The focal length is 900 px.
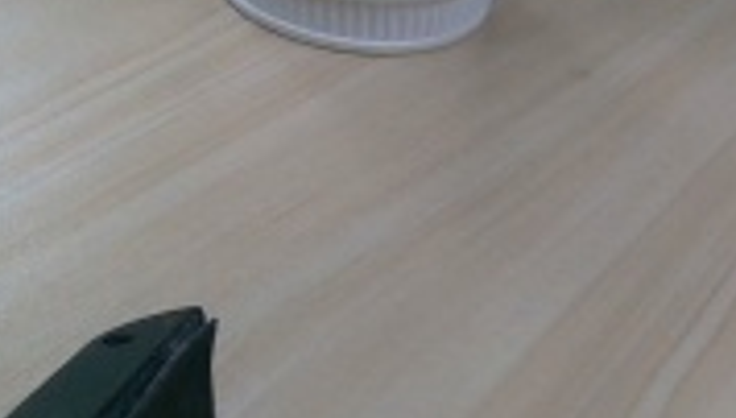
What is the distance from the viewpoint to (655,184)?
0.208m

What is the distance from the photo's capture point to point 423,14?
0.756 ft

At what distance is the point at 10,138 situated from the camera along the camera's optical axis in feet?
0.637

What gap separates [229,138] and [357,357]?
0.217ft

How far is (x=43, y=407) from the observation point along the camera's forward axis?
7.4cm

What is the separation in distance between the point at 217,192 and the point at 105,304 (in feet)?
0.119

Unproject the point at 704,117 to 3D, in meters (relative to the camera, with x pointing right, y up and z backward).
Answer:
(0.089, 0.024, -0.232)

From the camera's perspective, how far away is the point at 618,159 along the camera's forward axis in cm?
21.4

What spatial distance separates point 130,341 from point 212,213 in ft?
0.321

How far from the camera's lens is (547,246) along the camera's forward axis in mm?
188

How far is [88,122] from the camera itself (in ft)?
0.659

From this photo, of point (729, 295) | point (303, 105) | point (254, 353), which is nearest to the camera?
point (254, 353)

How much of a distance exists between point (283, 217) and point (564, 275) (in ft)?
0.192

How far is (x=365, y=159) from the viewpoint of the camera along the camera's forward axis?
20.2cm

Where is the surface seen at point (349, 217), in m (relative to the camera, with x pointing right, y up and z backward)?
(-0.003, -0.002, -0.188)

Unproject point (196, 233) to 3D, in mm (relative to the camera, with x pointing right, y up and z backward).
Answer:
(-33, -5, -179)

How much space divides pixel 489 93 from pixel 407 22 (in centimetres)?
2.7

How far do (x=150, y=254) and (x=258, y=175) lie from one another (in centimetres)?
3.1

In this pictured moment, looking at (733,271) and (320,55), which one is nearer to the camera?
(733,271)

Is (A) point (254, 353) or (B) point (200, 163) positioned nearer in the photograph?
(A) point (254, 353)

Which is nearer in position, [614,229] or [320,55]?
[614,229]

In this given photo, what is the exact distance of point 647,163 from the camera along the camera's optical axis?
0.214m

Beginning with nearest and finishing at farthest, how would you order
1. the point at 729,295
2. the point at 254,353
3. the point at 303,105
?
the point at 254,353 → the point at 729,295 → the point at 303,105
